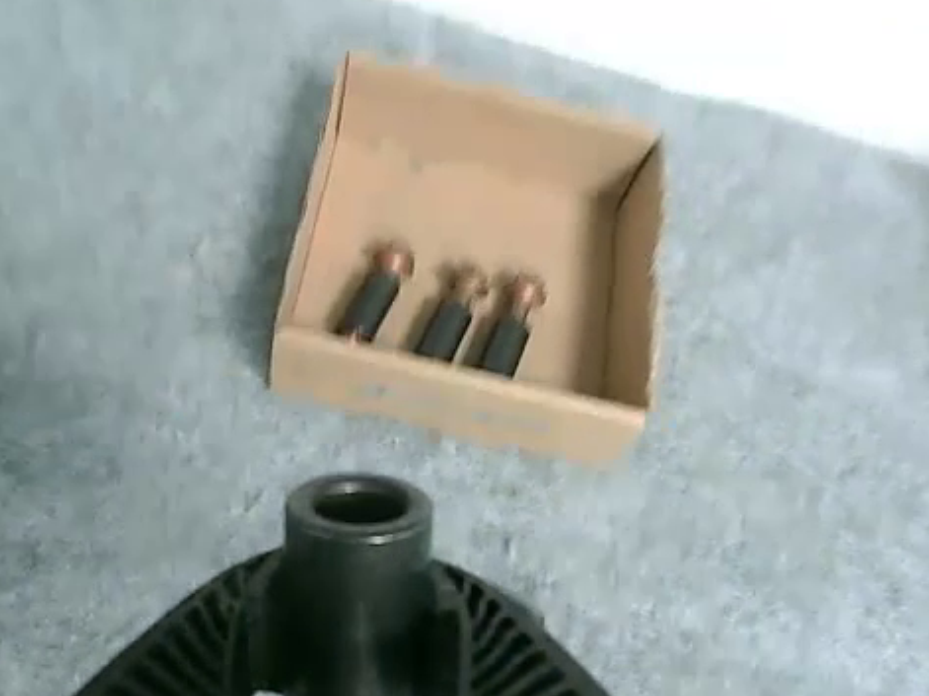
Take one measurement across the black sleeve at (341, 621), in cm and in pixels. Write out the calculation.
Actual size ≈ 2.0 cm
Endpoints: (264, 609), (424, 635)
Size in the image = √((424 − 264)² + (635 − 609)²) = 162 px
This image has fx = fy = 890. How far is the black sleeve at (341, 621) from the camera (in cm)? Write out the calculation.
Distance = focal length × actual size / size in the image = 890 × 2.0 / 162 = 11.0 cm
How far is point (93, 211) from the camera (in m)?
0.407
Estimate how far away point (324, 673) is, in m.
0.108
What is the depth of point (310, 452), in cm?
37.7
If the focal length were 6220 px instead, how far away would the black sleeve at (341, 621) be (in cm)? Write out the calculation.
Distance = focal length × actual size / size in the image = 6220 × 2.0 / 162 = 76.8 cm
